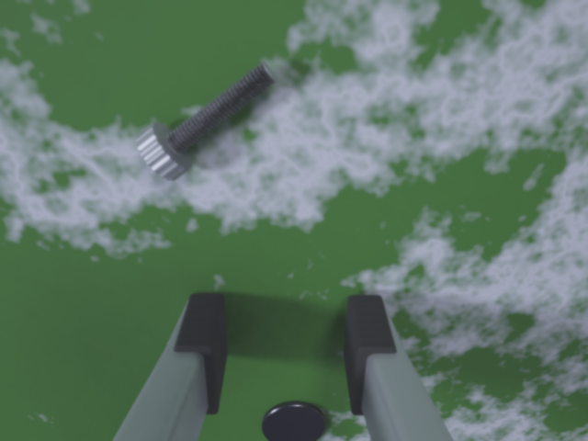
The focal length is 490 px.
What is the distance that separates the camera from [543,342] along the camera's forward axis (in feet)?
0.47

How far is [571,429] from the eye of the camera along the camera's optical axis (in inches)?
6.38

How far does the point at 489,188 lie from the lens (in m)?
0.12

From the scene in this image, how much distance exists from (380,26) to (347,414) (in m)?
0.11

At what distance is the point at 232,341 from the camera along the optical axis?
136mm

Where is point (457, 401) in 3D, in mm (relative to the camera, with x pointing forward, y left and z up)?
(153, -51, -57)

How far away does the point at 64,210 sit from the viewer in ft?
0.37

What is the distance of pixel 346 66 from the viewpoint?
0.332ft

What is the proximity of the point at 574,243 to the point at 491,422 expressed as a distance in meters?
0.07

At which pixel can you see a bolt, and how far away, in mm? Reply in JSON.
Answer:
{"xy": [175, 144], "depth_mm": 99}

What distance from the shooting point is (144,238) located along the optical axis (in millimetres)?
119

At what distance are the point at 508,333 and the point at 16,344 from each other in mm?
137

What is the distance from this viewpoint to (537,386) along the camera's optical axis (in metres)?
0.15

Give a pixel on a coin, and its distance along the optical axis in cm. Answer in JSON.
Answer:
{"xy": [293, 422], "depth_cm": 15.0}

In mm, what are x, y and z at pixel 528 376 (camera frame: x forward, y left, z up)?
(149, -71, -47)

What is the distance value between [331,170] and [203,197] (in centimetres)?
3.0
